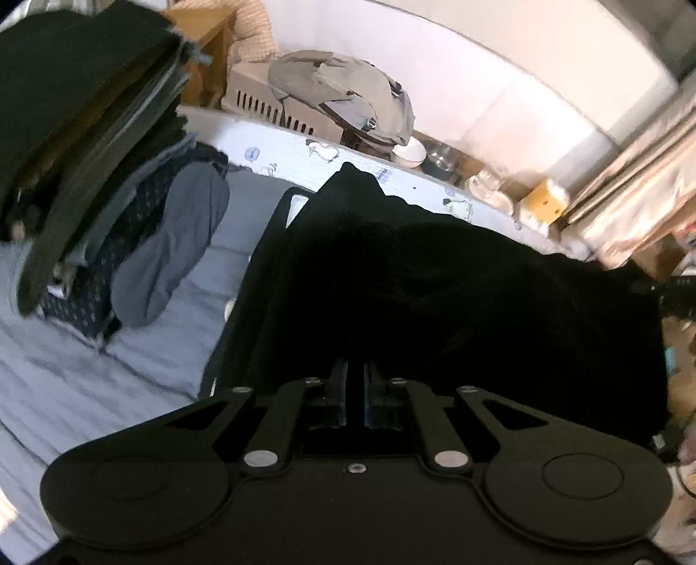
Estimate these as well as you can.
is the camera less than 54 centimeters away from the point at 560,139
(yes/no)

No

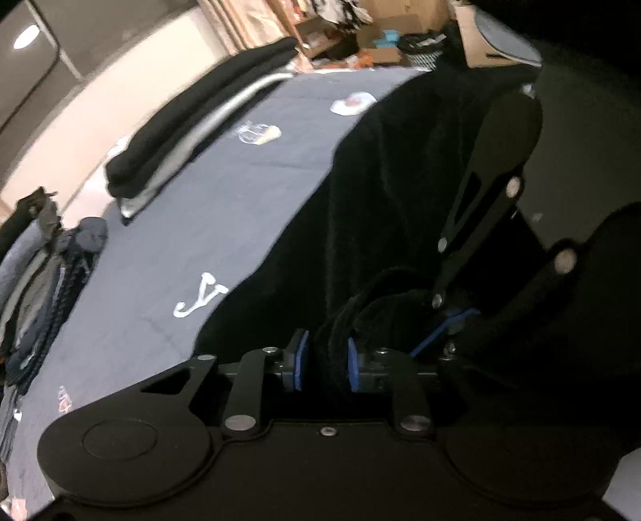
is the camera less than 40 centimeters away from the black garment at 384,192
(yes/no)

Yes

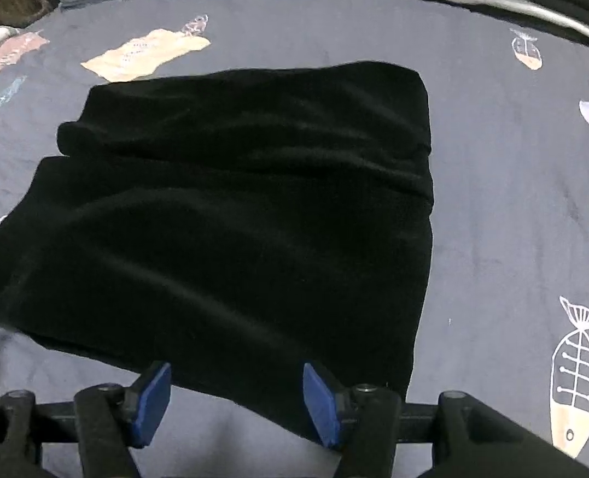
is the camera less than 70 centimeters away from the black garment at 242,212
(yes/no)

Yes

